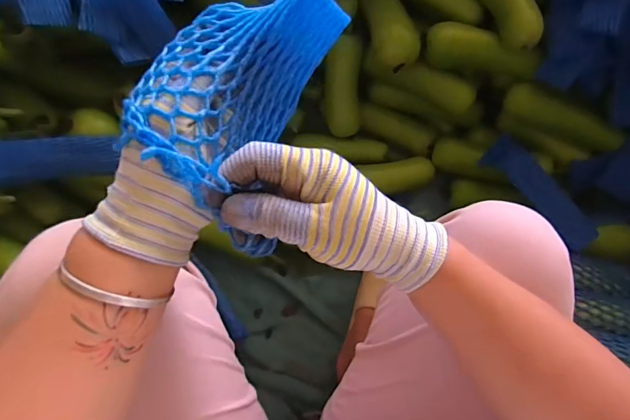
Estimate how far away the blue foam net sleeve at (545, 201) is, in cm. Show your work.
Edges: (492, 145), (592, 241)
True size ≈ 22.3 cm
Size in pixels = sqrt((592 - 492)^2 + (241 - 145)^2) = 139 px
Focal length ≈ 410 px
Distance = focal length * true size / size in pixels = 410 * 22.3 / 139 = 65.8 cm
